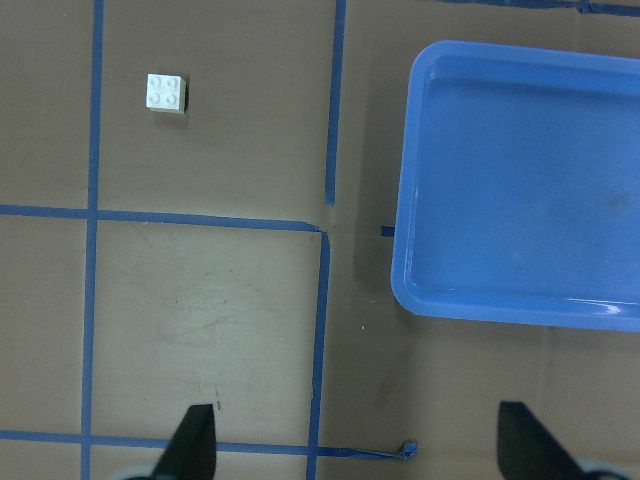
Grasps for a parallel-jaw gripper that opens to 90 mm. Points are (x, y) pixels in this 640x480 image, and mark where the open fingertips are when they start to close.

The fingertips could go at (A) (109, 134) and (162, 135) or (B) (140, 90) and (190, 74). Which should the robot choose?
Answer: B

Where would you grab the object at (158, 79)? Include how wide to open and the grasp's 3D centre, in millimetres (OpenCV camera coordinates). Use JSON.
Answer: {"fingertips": [[140, 93], [194, 96]], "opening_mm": 53, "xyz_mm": [-154, -146, 462]}

